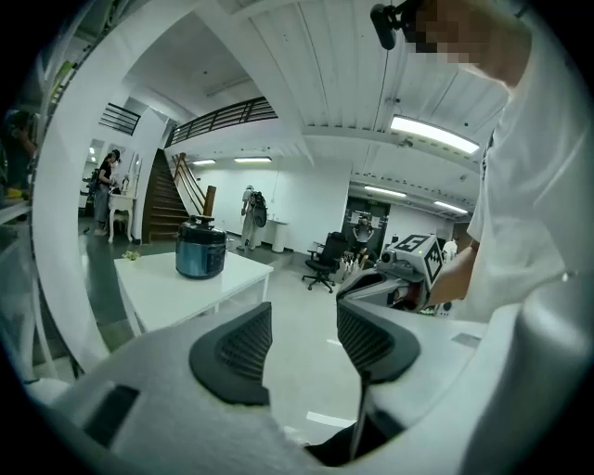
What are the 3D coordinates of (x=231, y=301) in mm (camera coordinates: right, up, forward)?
(-848, -810, 1509)

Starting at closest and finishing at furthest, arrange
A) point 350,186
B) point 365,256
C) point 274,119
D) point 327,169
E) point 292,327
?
point 292,327, point 274,119, point 327,169, point 365,256, point 350,186

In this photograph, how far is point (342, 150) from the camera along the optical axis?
2776 mm

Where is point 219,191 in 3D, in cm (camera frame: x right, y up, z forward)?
(-283.1, 153.0, 433.4)

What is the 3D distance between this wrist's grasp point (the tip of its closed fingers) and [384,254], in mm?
189

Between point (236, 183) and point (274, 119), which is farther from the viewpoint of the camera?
point (236, 183)

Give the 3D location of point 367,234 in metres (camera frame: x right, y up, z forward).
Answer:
(2.349, 0.050, 4.737)

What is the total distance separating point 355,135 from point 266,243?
10.786 feet

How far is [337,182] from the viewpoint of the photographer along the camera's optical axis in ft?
11.05

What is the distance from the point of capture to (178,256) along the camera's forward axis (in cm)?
53.0

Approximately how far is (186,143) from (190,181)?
5.290 feet

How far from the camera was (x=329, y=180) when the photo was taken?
11.207 feet

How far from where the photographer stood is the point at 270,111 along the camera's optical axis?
2550 mm

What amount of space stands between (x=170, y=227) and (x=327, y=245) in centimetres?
338.9

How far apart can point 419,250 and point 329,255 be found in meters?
2.67

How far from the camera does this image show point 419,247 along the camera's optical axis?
183mm

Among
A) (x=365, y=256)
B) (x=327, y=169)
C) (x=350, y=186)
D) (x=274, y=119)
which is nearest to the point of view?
(x=274, y=119)

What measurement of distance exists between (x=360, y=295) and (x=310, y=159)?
3527 millimetres

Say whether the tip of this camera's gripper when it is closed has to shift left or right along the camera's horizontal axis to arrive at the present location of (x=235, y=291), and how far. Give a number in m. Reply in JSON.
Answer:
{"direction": "left", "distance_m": 0.335}

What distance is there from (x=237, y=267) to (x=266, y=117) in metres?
3.40

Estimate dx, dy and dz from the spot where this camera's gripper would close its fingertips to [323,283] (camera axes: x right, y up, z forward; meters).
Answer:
(0.415, -0.861, 2.467)

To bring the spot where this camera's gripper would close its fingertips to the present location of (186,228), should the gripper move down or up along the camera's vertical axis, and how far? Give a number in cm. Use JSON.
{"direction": "up", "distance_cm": 8.5}

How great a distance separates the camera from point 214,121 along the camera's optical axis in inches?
119.67

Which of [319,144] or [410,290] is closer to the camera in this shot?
[410,290]

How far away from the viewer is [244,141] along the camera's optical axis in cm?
287.5

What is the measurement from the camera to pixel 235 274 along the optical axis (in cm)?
75.4
